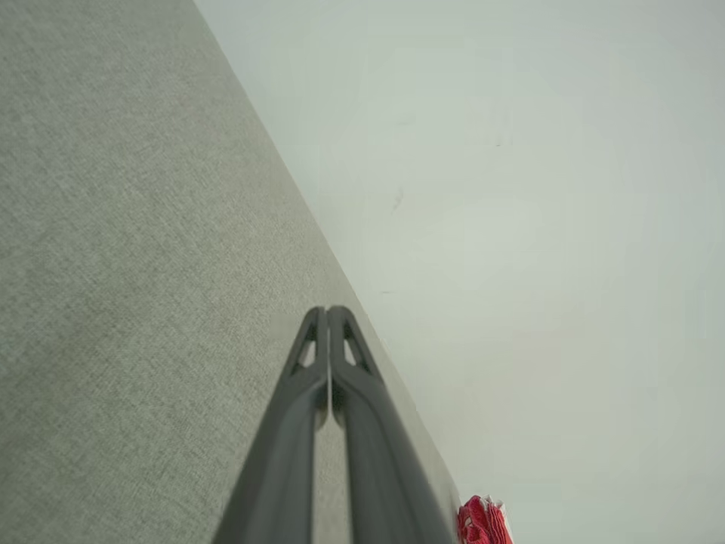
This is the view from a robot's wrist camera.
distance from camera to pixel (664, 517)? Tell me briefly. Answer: Estimated at 1062 millimetres.
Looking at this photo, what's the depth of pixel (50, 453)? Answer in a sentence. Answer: It's about 105 millimetres away.
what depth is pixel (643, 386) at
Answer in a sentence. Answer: It's 805 millimetres away.
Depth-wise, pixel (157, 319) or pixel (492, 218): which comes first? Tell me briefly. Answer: Should be pixel (157, 319).
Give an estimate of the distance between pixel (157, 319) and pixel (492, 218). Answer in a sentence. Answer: The distance is about 573 millimetres.
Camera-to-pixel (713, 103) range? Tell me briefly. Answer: Roughly 535 millimetres.
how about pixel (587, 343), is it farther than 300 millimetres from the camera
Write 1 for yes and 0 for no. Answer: 1
